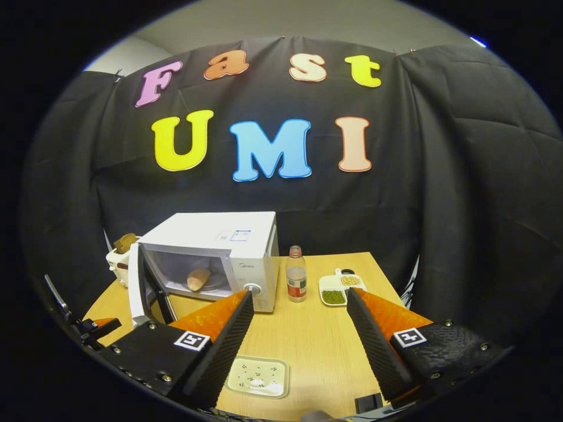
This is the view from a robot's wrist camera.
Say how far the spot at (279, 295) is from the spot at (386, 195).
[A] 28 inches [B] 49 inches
A
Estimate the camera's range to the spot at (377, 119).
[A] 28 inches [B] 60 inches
A
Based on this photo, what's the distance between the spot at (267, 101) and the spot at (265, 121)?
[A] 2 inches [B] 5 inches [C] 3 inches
B
